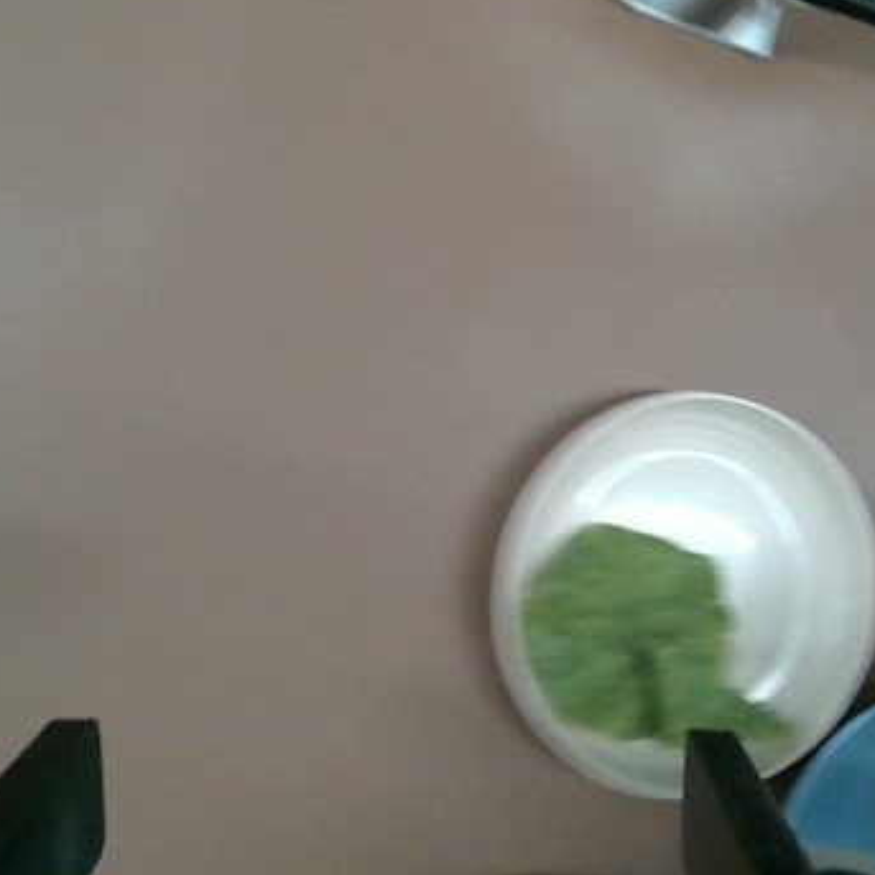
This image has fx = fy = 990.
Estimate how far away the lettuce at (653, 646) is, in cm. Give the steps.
Physical span ≈ 10.3 cm
Endpoints: (544, 696), (730, 611)
Apparent span = √((730 - 544)² + (696 - 611)²) = 205 px
Depth = focal length · physical span / apparent span = 990 · 10.3 / 205 = 49.7 cm
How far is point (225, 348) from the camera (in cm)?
46.5
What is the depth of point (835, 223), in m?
0.529
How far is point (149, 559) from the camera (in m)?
0.455
